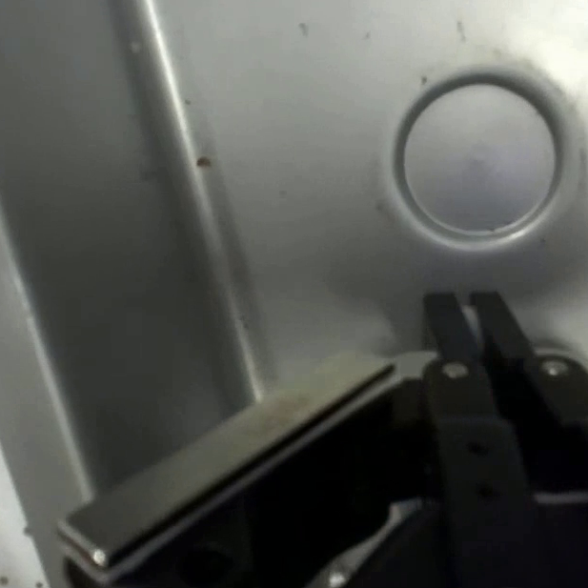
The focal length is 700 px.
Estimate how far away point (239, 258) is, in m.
0.19
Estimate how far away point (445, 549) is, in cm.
8.2
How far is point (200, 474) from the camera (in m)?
0.10
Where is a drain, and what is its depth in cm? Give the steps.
Location: (480, 152)
Opposite edges: (424, 214), (533, 105)
Span in the image = √((533 − 424)² + (214 − 105)²) = 154 px
Physical span ≈ 3.8 cm
Distance from the camera = focal length × physical span / span in the image = 700 × 3.8 / 154 = 17.3 cm
